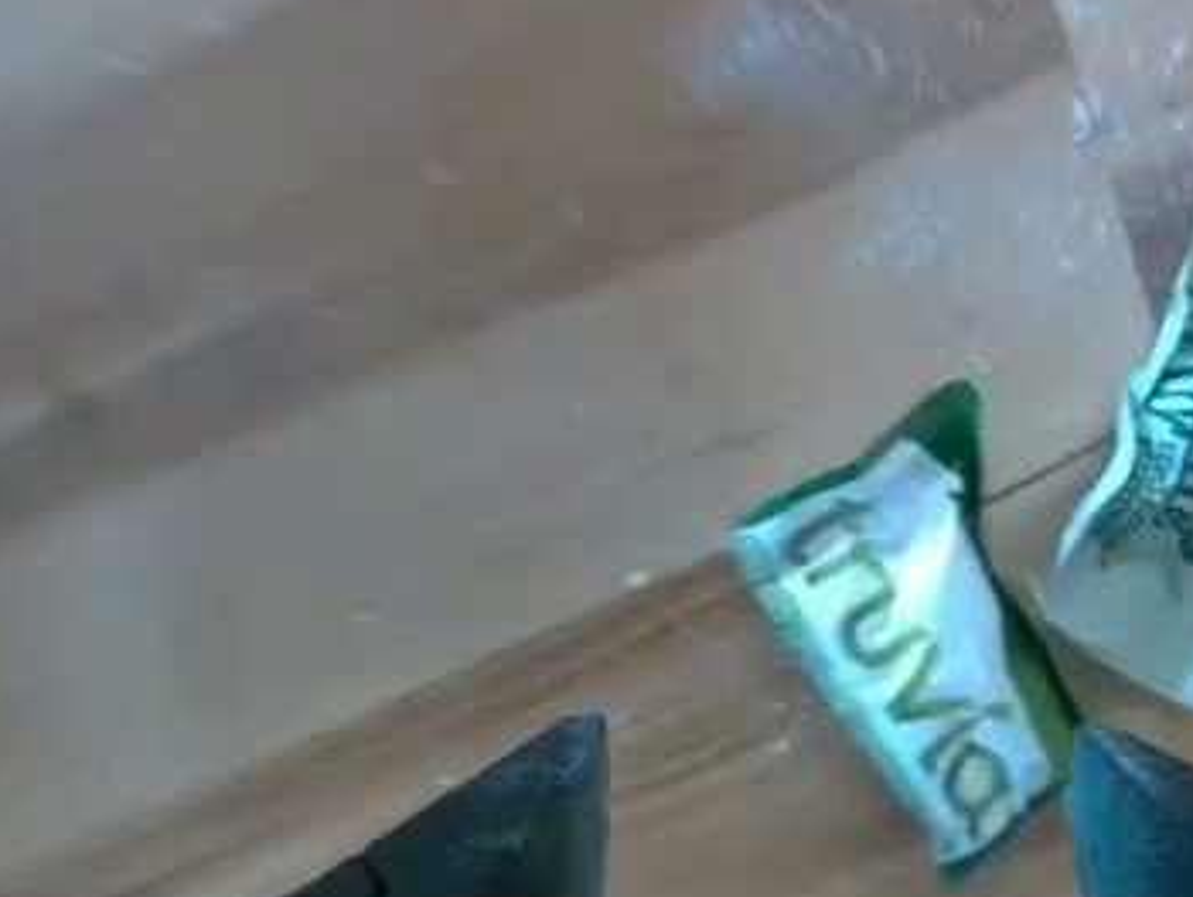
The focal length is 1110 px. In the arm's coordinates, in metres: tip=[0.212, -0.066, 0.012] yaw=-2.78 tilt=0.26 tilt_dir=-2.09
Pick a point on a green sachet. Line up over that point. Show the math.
Green sachet: pixel (864, 564)
Going straight down, the gripper lands at: (805, 719)
Offset right in the picture ≈ 0.004 m
Offset up in the picture ≈ 0.020 m
Picture right, in the arm's axes = (cos(yaw), sin(yaw)) = (cos(-2.78), sin(-2.78)) = (-0.935, -0.354)
Picture up, in the arm's axes = (-sin(yaw), cos(yaw)) = (0.354, -0.935)
Move = offset right × picture right + offset up × picture up = 0.004 × (-0.935, -0.354) + 0.020 × (0.354, -0.935) = (0.003, -0.020) m
Goal = tip + move = (0.212, -0.066) + (0.003, -0.020) = (0.215, -0.086) m
Distance to move = √(0.003² + (-0.020)²) = 0.02022 m
Already lined up (within 0.02 m)? 0.02022 ≥ 0.02, so no
